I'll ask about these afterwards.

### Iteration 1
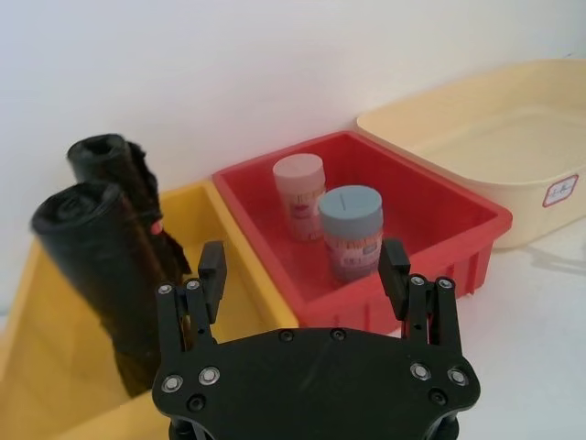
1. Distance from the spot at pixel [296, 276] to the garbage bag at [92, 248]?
20.7 centimetres.
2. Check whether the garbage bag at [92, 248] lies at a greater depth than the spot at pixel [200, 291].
Yep.

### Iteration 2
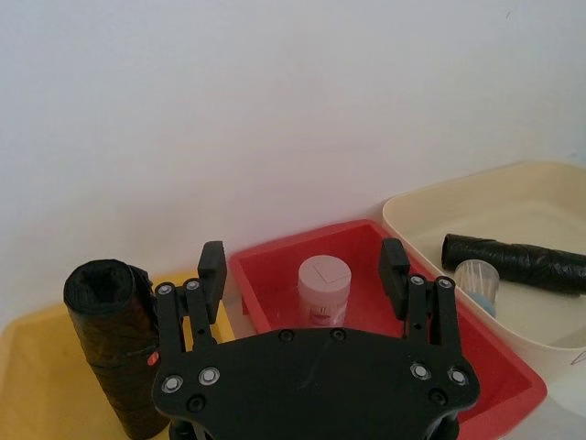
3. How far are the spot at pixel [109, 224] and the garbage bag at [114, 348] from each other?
12.0 centimetres.
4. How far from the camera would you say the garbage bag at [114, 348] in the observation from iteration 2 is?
22.3 centimetres.
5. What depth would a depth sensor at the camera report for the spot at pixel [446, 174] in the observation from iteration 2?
48.1 centimetres.
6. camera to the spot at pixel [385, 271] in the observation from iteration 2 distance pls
16.6 centimetres.
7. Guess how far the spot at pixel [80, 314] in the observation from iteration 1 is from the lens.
34.4 centimetres.
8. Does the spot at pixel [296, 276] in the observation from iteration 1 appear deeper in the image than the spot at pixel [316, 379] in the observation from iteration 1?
Yep.
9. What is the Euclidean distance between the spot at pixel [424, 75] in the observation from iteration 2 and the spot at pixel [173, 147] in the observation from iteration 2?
26.5 centimetres.
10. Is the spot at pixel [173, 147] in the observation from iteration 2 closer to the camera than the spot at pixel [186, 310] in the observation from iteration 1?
Nope.
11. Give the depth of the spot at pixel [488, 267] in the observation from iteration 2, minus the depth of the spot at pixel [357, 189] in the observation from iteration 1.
12.3 centimetres.
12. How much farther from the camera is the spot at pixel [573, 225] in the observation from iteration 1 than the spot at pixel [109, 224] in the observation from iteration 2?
5.3 centimetres.
